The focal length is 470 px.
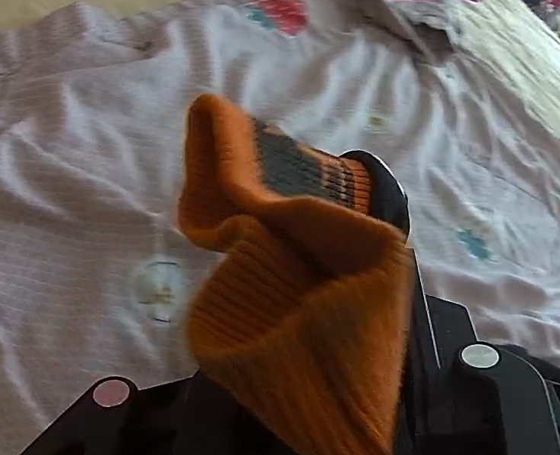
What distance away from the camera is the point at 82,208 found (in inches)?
8.37

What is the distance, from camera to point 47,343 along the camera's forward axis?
175mm

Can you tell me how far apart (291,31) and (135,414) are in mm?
389

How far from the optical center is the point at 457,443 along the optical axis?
6.6 cm

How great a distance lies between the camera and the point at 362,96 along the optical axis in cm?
39.5

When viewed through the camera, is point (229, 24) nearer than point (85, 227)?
No

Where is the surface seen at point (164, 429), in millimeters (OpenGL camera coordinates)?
(-20, -34, -73)

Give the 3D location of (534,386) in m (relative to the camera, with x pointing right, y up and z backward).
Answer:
(0.040, -0.028, -0.066)

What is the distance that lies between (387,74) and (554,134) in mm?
303

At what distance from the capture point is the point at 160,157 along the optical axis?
25.9cm

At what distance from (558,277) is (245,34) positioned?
0.377 m

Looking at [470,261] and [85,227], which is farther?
[470,261]

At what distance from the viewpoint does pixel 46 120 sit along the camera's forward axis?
222mm

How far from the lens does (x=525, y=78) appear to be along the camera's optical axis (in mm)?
769

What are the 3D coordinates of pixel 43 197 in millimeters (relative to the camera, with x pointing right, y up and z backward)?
(-113, 10, -203)

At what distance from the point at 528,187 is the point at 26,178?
19.18 inches

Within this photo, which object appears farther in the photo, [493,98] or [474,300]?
[493,98]

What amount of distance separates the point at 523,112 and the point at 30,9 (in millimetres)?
598

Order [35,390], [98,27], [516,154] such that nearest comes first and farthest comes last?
[35,390] < [98,27] < [516,154]

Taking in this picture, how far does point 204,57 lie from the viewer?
313 millimetres

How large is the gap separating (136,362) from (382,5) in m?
0.451

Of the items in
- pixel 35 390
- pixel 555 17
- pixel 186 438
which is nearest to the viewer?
pixel 186 438

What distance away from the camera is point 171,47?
293mm
